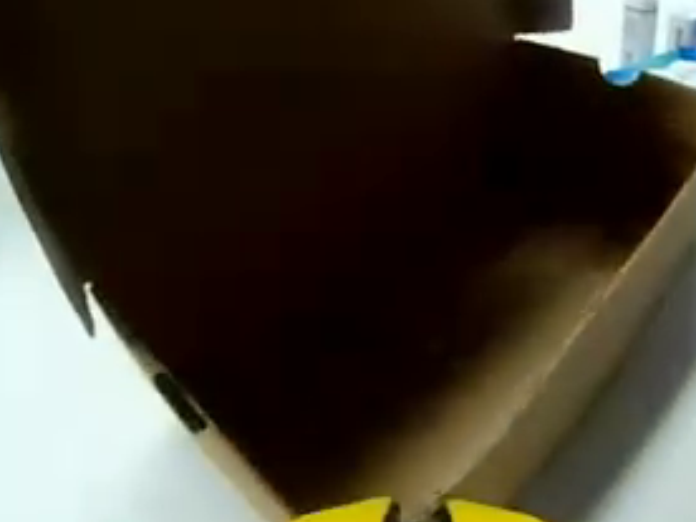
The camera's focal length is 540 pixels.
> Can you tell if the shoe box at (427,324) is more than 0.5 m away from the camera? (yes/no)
no
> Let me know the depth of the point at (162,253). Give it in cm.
approx. 20.7 cm
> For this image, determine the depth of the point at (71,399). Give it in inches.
approx. 10.7 in
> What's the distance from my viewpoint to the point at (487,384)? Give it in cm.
approx. 23.2 cm
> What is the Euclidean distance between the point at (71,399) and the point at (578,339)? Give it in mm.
approx. 267 mm
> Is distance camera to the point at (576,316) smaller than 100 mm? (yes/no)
no
